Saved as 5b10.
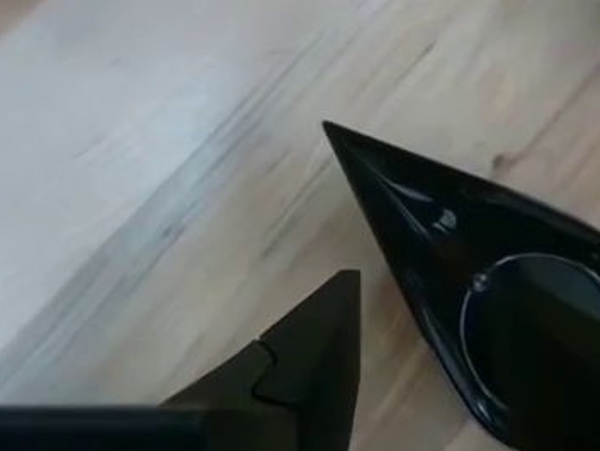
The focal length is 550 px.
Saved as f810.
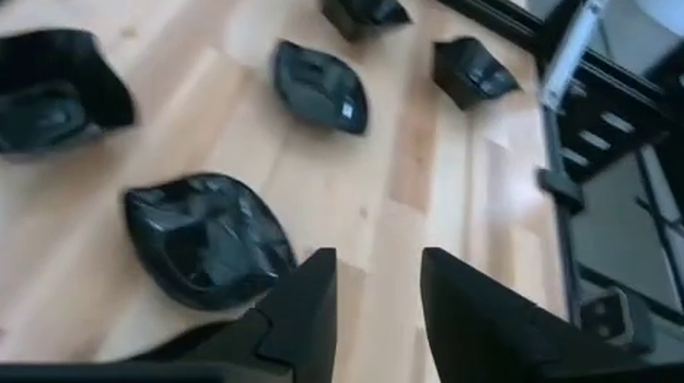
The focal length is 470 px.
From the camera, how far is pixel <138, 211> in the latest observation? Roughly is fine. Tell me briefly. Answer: Roughly 10 in.
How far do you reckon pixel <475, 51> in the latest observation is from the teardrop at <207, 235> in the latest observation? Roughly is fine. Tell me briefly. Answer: Just about 15 in.
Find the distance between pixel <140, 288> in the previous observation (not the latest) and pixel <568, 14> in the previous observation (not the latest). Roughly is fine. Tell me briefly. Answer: It's about 5 in.
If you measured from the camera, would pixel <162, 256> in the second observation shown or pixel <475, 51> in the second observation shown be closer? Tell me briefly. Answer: Pixel <162, 256> in the second observation shown sits closer.
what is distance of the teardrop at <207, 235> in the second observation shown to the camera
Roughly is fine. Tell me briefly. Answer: It's about 11 in away.
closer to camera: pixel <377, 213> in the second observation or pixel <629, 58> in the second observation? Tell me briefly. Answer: Pixel <377, 213> in the second observation is nearer the lens.
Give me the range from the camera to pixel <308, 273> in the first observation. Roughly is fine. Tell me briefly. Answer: 5 in or so.
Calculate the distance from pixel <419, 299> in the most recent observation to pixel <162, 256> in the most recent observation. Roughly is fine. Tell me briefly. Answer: The distance is about 7 in.
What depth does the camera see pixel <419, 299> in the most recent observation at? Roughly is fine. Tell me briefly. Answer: About 13 in from the camera.
